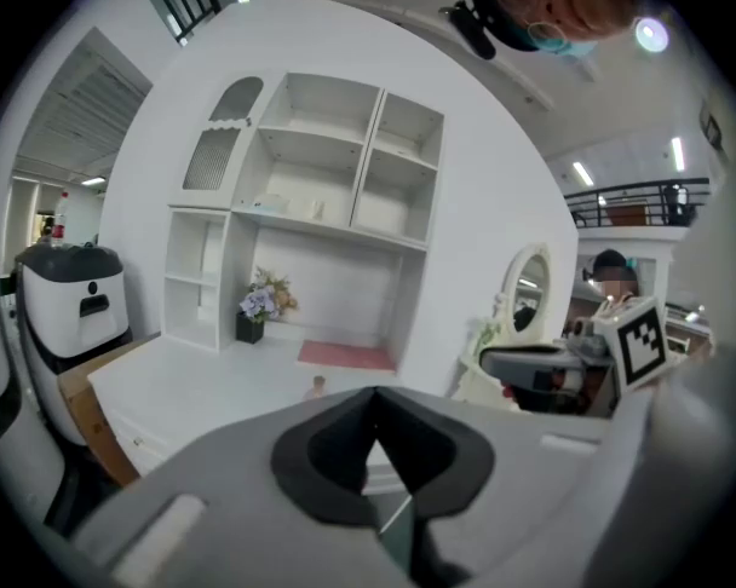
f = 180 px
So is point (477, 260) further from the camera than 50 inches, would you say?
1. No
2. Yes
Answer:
1
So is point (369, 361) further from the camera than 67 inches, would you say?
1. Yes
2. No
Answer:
2
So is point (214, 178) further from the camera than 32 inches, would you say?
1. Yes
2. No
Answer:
2
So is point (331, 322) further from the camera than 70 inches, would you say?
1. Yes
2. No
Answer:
2
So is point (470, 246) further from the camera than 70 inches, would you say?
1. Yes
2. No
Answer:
2
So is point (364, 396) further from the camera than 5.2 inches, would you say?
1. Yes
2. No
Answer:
2
